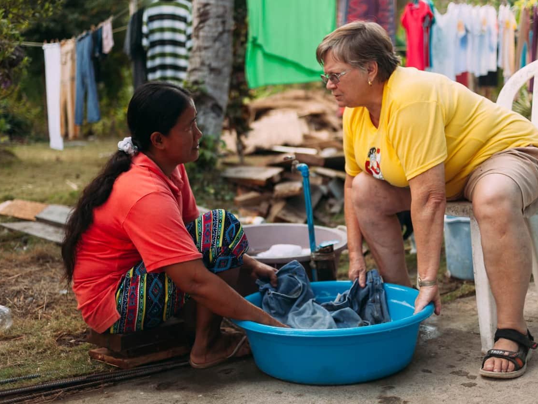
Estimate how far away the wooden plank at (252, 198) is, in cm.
532.0
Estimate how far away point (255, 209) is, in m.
5.230
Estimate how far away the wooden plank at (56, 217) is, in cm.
460.5
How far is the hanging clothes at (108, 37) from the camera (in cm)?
610.5
